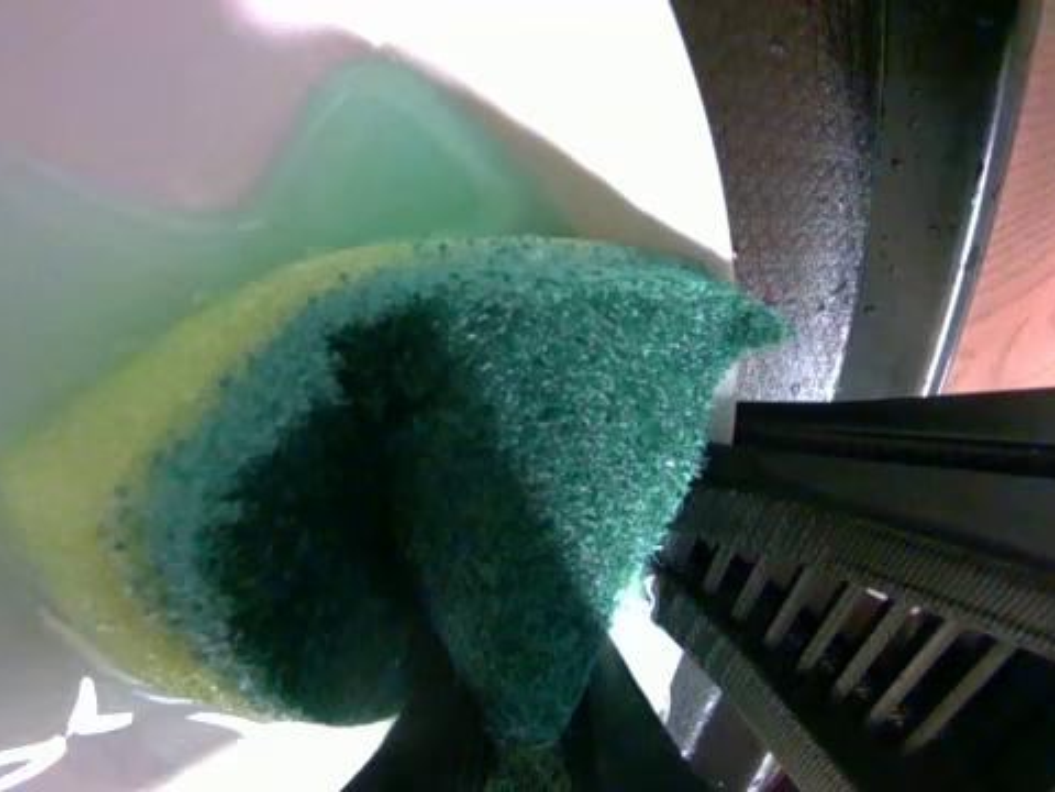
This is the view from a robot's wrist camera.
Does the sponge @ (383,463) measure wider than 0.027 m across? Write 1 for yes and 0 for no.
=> 1
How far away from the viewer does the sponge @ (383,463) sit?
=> approximately 0.076 m
